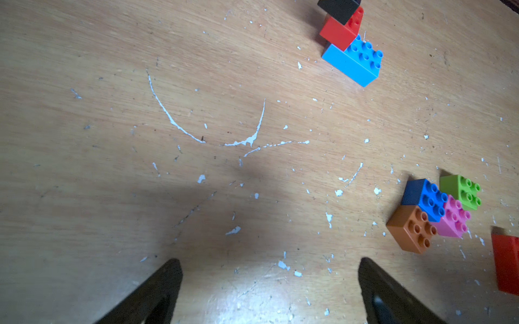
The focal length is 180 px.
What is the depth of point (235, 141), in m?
0.157
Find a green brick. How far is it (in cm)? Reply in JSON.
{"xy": [456, 186], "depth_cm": 21.4}
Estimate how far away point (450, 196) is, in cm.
20.4
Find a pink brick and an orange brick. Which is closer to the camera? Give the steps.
Pink brick: pixel (451, 226), depth ≈ 19.5 cm
Orange brick: pixel (411, 230), depth ≈ 17.4 cm
Depths: 17.4 < 19.5
Closer to the camera: orange brick
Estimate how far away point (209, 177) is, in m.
0.145
